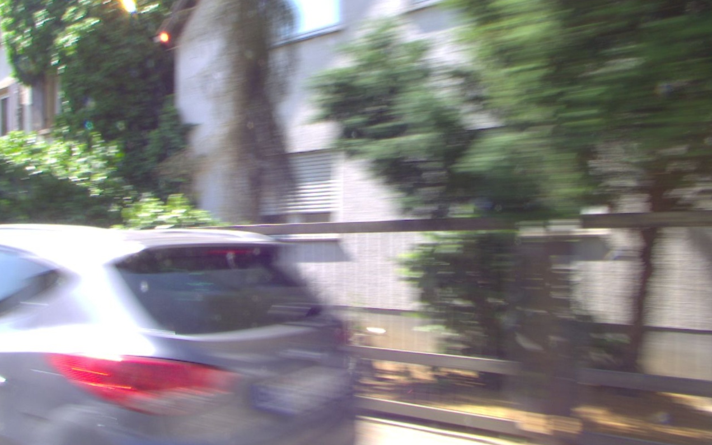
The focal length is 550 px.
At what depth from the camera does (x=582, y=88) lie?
3503 mm

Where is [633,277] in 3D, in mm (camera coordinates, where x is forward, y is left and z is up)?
(5886, -2847, -550)

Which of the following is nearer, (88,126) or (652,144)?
(652,144)

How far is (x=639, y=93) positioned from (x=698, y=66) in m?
0.30

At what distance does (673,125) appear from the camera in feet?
10.5

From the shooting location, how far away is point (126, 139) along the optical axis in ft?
32.3

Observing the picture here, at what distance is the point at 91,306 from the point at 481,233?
348cm

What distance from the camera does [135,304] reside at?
1.98 m

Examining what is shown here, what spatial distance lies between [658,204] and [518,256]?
1.23 meters

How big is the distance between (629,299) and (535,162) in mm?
2883

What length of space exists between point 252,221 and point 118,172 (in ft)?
15.2

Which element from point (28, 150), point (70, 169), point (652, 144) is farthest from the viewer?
point (70, 169)

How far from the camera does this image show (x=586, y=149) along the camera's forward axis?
4.00 meters

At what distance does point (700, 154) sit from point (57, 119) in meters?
10.9

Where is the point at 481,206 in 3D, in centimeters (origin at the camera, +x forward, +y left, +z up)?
(471, -104, 12)

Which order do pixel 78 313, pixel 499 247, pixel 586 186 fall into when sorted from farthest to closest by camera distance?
pixel 499 247, pixel 586 186, pixel 78 313

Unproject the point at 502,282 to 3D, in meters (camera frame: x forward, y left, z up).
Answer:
(5.55, -1.44, -0.58)

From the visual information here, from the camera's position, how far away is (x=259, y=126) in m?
6.39

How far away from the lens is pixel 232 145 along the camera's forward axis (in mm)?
6317

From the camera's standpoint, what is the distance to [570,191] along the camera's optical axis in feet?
13.7

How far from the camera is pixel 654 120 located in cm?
332

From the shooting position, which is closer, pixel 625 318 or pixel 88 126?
pixel 625 318

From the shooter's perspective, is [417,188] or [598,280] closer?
[417,188]
